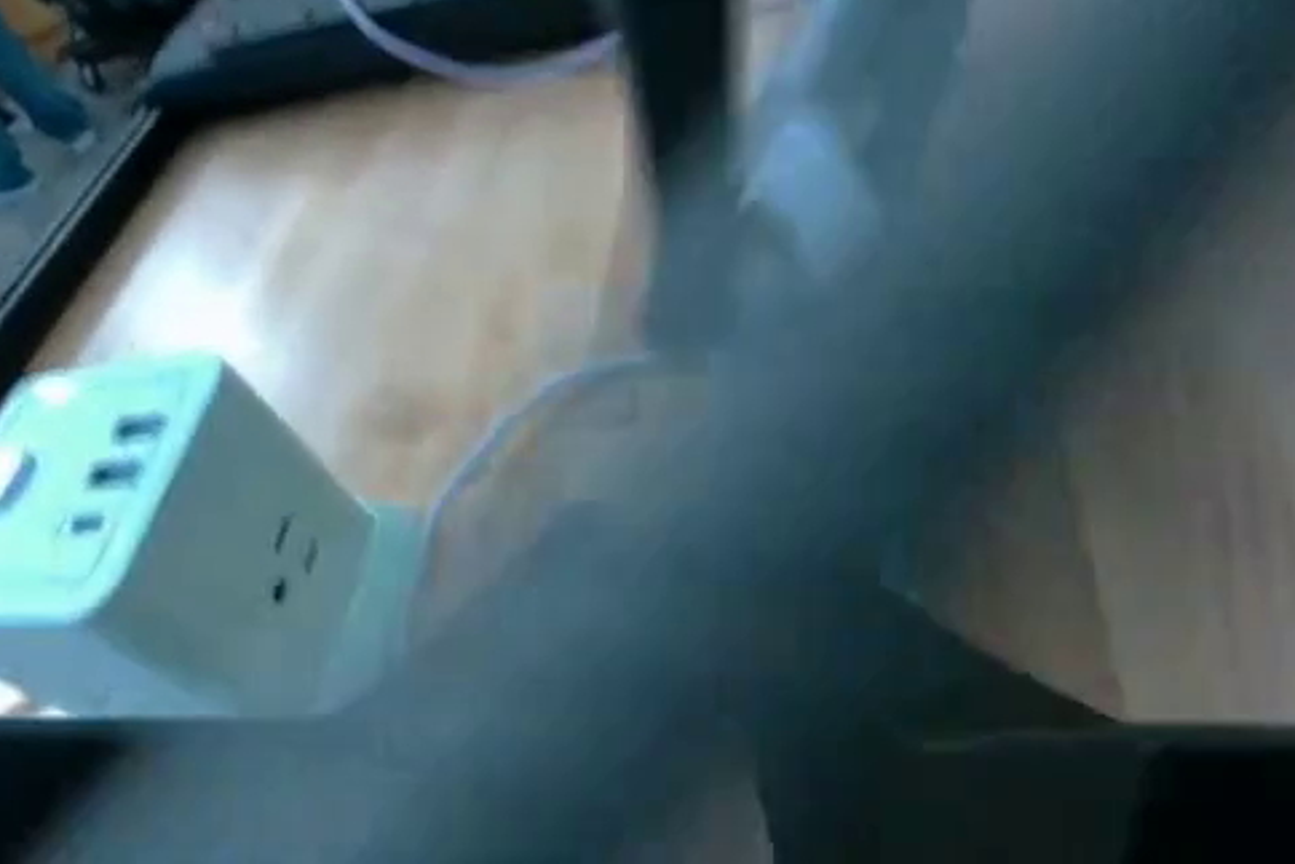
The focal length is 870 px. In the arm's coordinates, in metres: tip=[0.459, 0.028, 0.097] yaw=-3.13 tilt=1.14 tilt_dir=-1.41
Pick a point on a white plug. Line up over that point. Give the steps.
White plug: pixel (148, 568)
Where the gripper would land: (793, 802)
Gap right in the picture ≈ -0.109 m
Gap up in the picture ≈ 0.030 m
Picture right, in the arm's axes = (cos(yaw), sin(yaw)) = (cos(-3.13), sin(-3.13)) = (-1.000, -0.012)
Picture up, in the arm's axes = (-sin(yaw), cos(yaw)) = (0.012, -1.000)
Move = gap right × picture right + gap up × picture up = -0.109 × (-1.000, -0.012) + 0.030 × (0.012, -1.000) = (0.109, -0.029) m
Goal = tip + move = (0.459, 0.028) + (0.109, -0.029) = (0.568, -0.001) m
Length of the move = √(0.109² + (-0.029)²) = 0.113 m
Lined up before the move (within 0.02 m)? 0.113 ≥ 0.02, so no
